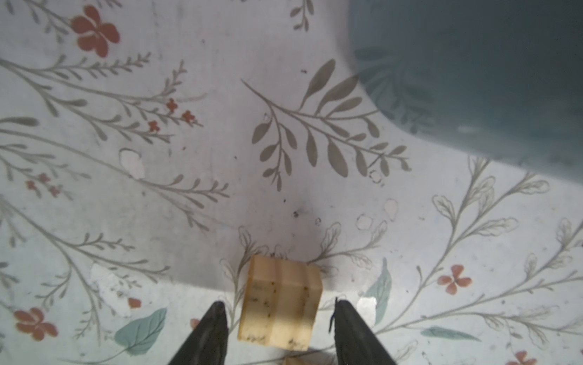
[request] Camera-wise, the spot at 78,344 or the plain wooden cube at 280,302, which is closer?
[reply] The plain wooden cube at 280,302.
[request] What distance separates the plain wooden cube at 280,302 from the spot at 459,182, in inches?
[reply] 3.3in.
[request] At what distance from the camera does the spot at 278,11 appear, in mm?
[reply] 78mm.
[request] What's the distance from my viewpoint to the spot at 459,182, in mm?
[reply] 96mm.
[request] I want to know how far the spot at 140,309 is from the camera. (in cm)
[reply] 10.8cm.
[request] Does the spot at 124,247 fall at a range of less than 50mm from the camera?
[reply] Nope.
